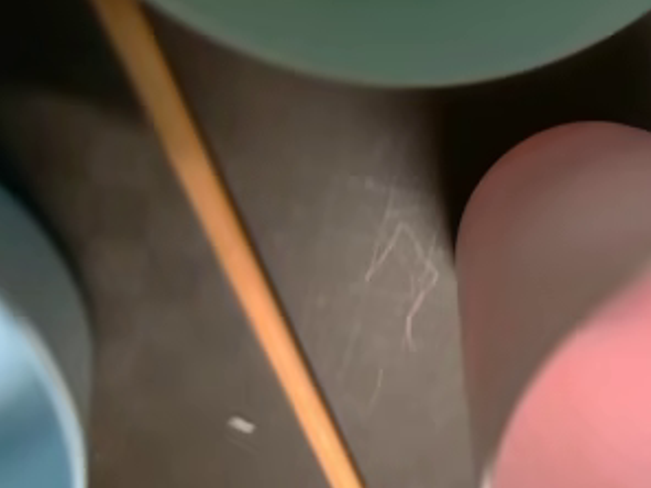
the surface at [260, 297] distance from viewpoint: 17.0cm
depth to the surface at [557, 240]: 9.8cm
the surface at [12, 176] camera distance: 15.9cm
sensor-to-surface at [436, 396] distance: 18.1cm
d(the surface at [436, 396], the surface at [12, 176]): 10.8cm
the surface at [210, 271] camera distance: 16.7cm
